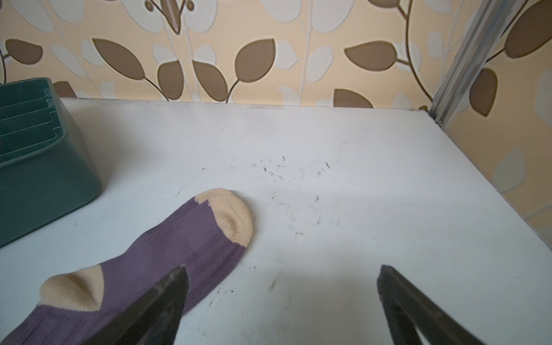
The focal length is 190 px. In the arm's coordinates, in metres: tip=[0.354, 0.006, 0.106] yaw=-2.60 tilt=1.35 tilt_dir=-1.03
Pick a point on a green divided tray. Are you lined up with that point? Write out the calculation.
Green divided tray: pixel (52, 185)
Where the gripper would land, going straight down: (279, 333)
Offset right in the picture ≈ -0.254 m
Offset up in the picture ≈ 0.117 m
Picture right, in the arm's axes = (cos(yaw), sin(yaw)) = (cos(-2.60), sin(-2.60)) = (-0.857, -0.516)
Picture up, in the arm's axes = (-sin(yaw), cos(yaw)) = (0.516, -0.857)
Move = offset right × picture right + offset up × picture up = -0.254 × (-0.857, -0.516) + 0.117 × (0.516, -0.857) = (0.278, 0.031) m
Goal = tip + move = (0.354, 0.006) + (0.278, 0.031) = (0.632, 0.037) m
Distance to move = √(0.278² + 0.031²) = 0.280 m
Lined up (within 0.02 m)? 0.280 ≥ 0.02, so no
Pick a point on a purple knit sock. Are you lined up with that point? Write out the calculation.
Purple knit sock: pixel (204, 235)
Where the gripper would land, going straight down: (279, 333)
Offset right in the picture ≈ -0.081 m
Offset up in the picture ≈ 0.078 m
Picture right, in the arm's axes = (cos(yaw), sin(yaw)) = (cos(-2.60), sin(-2.60)) = (-0.857, -0.516)
Picture up, in the arm's axes = (-sin(yaw), cos(yaw)) = (0.516, -0.857)
Move = offset right × picture right + offset up × picture up = -0.081 × (-0.857, -0.516) + 0.078 × (0.516, -0.857) = (0.110, -0.025) m
Goal = tip + move = (0.354, 0.006) + (0.110, -0.025) = (0.464, -0.019) m
Distance to move = √(0.110² + (-0.025)²) = 0.113 m
Lined up (within 0.02 m)? 0.113 ≥ 0.02, so no
